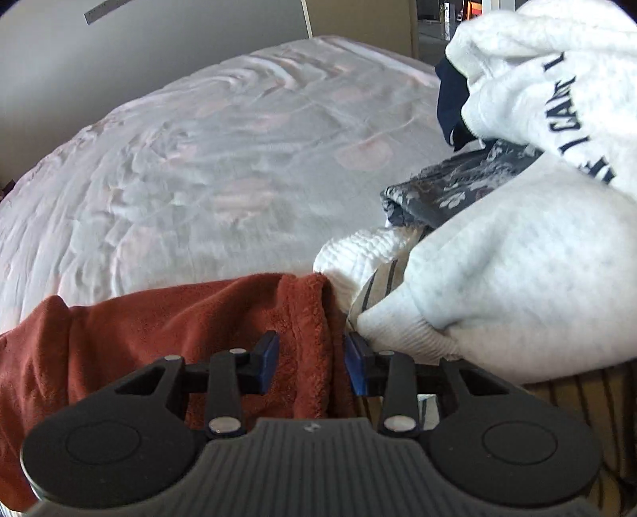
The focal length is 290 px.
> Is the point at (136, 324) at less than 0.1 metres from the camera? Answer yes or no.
no
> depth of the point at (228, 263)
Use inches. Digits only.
10.5
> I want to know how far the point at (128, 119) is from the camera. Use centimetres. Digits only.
65.1
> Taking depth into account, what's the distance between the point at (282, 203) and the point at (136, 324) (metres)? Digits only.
0.184
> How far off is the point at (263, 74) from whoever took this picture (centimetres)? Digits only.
59.5
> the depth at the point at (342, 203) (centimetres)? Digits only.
28.8
